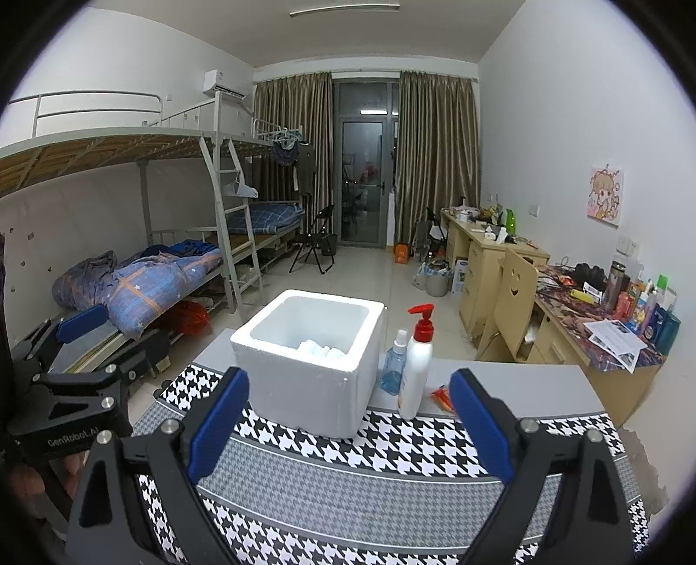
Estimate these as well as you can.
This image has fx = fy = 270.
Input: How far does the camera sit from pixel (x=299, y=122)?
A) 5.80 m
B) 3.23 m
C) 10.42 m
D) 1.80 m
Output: B
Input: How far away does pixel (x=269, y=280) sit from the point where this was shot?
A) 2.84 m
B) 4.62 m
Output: A
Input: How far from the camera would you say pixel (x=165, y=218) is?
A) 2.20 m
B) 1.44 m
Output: A
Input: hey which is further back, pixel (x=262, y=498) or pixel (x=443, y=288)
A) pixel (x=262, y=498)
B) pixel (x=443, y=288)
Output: B
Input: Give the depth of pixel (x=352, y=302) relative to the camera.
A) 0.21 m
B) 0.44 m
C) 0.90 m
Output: B
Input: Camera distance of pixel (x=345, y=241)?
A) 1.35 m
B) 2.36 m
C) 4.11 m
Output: C
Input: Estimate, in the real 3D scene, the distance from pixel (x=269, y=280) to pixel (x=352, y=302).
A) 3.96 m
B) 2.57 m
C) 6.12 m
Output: B
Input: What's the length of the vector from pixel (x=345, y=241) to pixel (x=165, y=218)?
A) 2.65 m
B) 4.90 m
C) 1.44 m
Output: A
